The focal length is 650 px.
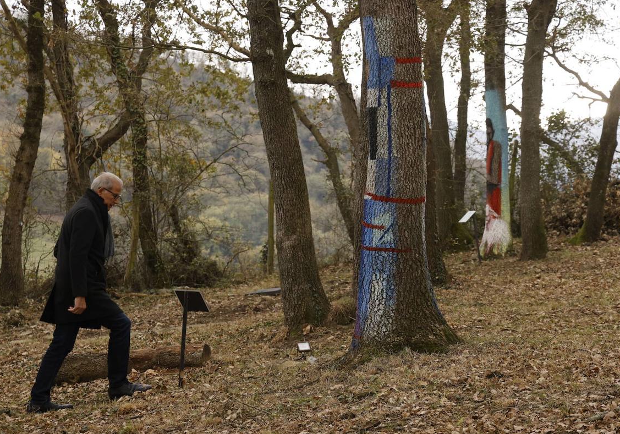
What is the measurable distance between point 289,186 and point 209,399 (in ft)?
11.3

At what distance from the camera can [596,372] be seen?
5.36 meters

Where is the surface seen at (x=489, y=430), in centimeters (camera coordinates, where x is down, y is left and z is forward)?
(144, -121, 433)

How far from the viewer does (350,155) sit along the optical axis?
71.6 ft

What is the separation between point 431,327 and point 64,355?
3569 millimetres

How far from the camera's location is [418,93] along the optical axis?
643 centimetres

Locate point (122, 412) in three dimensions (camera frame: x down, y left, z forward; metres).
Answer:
(1.82, 1.75, 6.04)

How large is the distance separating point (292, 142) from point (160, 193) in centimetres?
993

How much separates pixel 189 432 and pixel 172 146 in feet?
44.5

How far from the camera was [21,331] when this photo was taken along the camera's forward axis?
12102mm

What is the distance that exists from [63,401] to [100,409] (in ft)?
2.31

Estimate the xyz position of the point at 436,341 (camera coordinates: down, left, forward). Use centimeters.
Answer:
(124, -127, 646)

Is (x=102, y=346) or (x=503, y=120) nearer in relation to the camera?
(x=102, y=346)

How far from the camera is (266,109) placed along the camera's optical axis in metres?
8.77

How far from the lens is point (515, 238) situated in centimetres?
2014

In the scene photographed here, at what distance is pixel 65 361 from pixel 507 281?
8386 mm

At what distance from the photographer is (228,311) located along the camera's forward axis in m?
13.1

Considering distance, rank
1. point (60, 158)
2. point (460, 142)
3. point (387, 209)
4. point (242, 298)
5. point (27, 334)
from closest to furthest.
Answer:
point (387, 209) < point (27, 334) < point (242, 298) < point (60, 158) < point (460, 142)

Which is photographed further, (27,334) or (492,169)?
(492,169)

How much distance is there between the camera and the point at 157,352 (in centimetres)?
766

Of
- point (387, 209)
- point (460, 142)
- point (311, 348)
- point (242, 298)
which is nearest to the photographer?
point (387, 209)

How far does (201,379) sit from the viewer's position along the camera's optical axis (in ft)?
23.4
